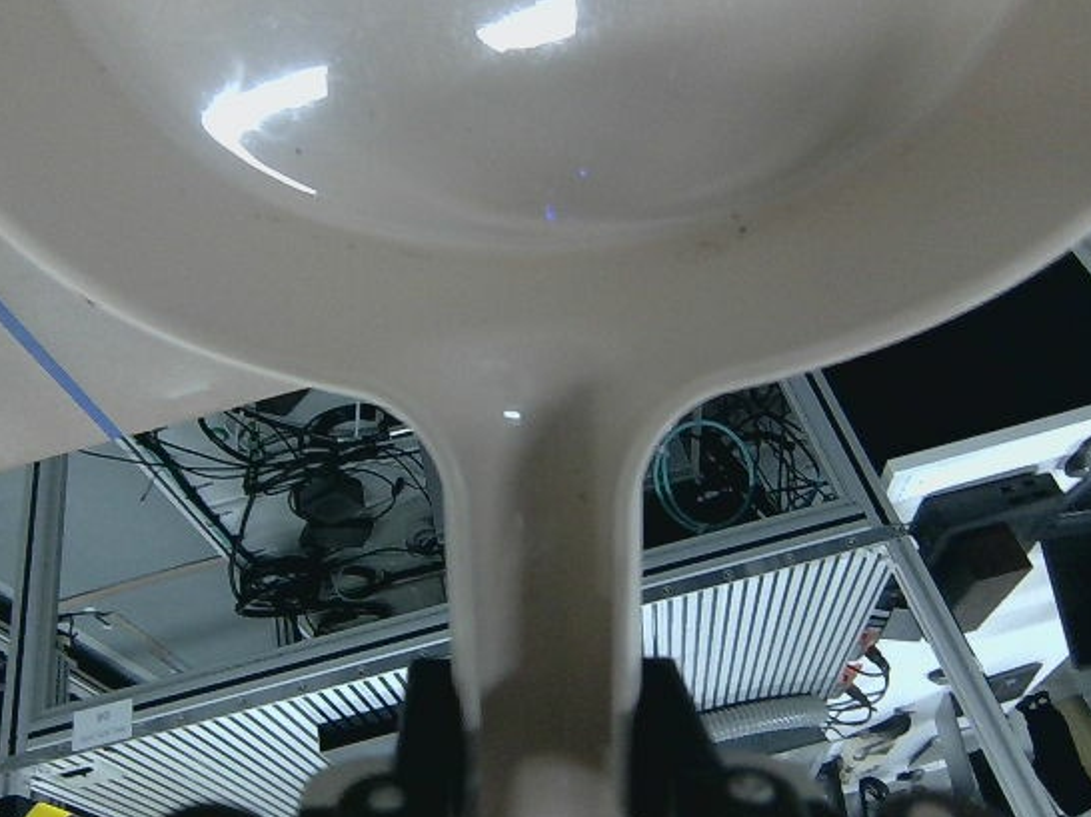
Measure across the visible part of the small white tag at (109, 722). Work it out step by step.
Physical size ≈ 7.9 cm
Endpoints: (72, 732), (130, 717)
Size in pixels = sqrt((130 - 72)^2 + (732 - 717)^2) = 60 px
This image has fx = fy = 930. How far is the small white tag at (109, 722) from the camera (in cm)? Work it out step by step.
Distance from the camera = focal length * physical size / size in pixels = 930 * 7.9 / 60 = 122.5 cm
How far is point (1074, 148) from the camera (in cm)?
14.0
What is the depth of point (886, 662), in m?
1.648
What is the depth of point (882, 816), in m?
0.107
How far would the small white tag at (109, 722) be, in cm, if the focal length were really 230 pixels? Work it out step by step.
Distance from the camera = focal length * physical size / size in pixels = 230 * 7.9 / 60 = 30.3 cm
